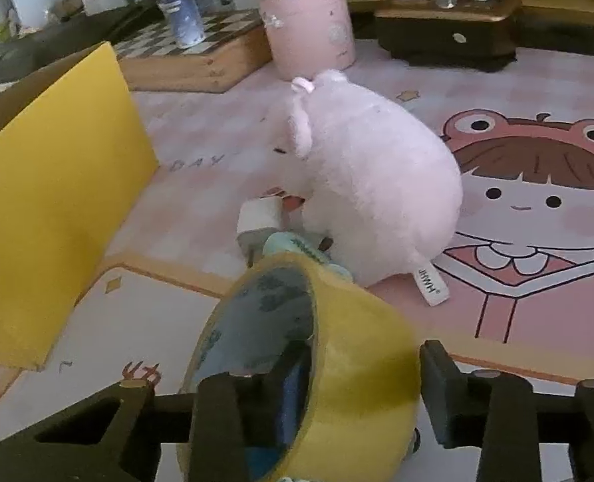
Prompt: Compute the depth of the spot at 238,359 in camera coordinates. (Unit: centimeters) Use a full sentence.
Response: From the lens, the spot at 238,359 is about 17.0 cm away.

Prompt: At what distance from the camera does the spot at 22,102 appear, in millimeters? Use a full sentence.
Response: The range from the camera to the spot at 22,102 is 386 mm.

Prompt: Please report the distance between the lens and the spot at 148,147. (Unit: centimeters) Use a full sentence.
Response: The distance from the camera to the spot at 148,147 is 39.8 cm.

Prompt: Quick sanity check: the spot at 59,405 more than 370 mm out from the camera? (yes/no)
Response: no

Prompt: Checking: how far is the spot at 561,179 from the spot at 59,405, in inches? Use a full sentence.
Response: The real-world distance between the spot at 561,179 and the spot at 59,405 is approximately 12.8 in.

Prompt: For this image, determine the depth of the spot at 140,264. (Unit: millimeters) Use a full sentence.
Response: Along the camera's viewing axis, the spot at 140,264 is 317 mm out.

